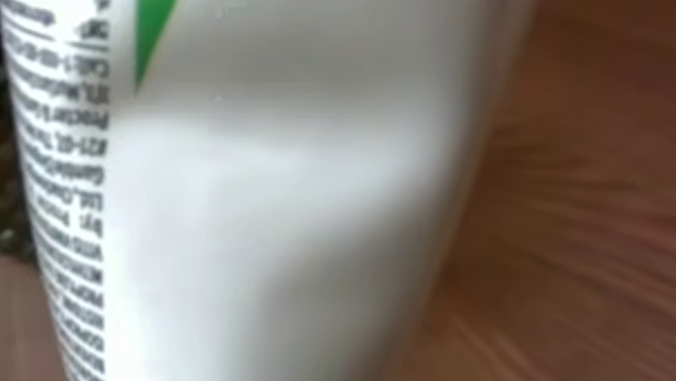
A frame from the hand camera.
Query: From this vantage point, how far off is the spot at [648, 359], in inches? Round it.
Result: I'd estimate 16 inches.
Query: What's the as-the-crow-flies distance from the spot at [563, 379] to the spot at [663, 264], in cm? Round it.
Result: ~8 centimetres
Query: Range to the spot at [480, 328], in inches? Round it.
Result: Estimated at 18 inches.
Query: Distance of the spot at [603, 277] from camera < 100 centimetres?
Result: yes
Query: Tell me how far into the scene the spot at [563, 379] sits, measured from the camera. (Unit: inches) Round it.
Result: I'd say 17 inches.
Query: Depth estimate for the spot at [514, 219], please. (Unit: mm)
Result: The depth is 498 millimetres.
